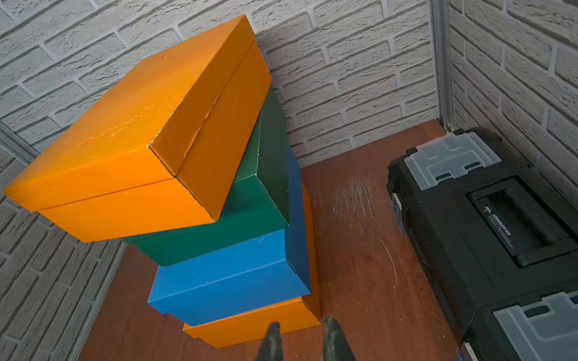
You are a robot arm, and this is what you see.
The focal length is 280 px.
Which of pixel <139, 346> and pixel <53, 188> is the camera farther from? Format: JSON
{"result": "pixel <139, 346>"}
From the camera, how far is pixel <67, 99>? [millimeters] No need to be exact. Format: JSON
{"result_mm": 770}
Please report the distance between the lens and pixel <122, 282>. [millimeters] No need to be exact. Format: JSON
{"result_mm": 896}
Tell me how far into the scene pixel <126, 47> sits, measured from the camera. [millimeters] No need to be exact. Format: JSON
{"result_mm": 684}
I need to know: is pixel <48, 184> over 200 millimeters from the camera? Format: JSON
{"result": true}
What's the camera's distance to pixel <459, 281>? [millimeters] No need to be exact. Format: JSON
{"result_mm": 345}
